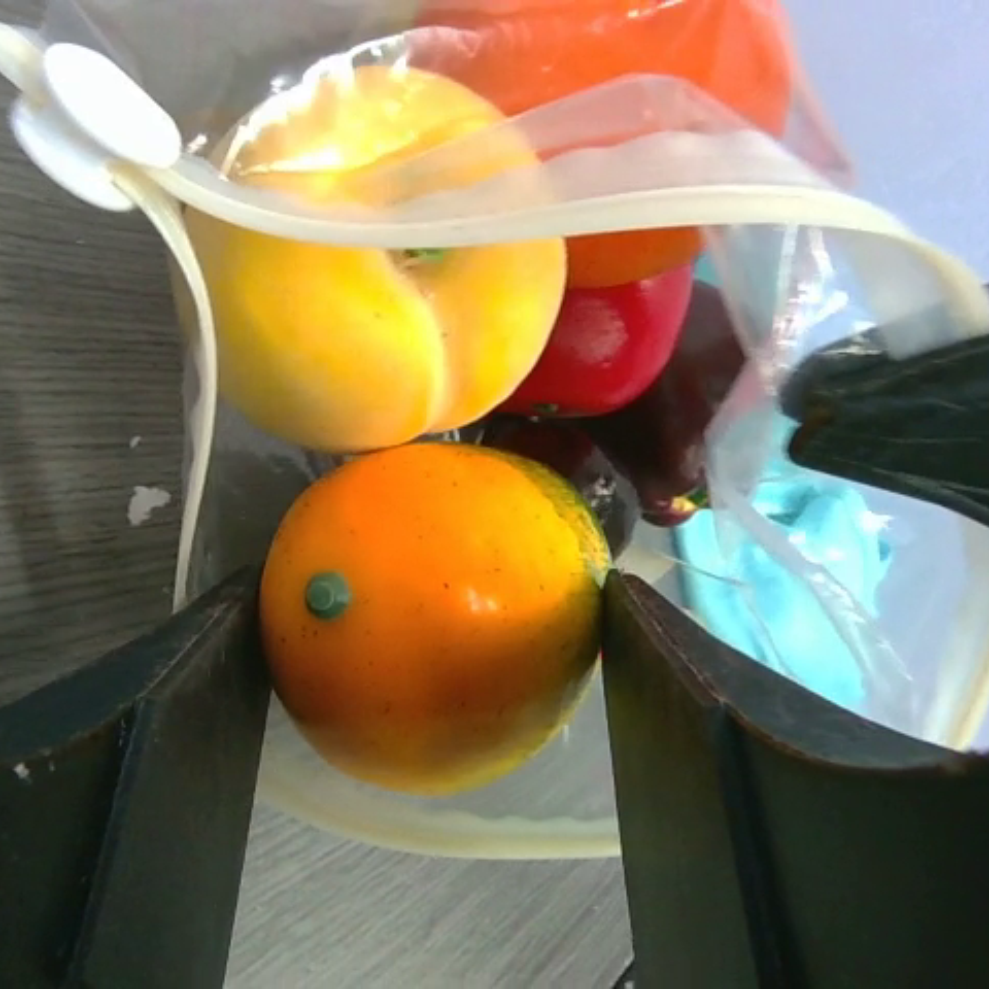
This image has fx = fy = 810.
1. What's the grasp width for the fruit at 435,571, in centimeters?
The estimated width of the fruit at 435,571 is 5cm.
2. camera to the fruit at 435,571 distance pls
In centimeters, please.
The distance between the lens and the fruit at 435,571 is 11cm.
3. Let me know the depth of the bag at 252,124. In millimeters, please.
The estimated depth of the bag at 252,124 from the camera is 110mm.
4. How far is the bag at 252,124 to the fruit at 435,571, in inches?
The vector from the bag at 252,124 to the fruit at 435,571 has a length of 3in.
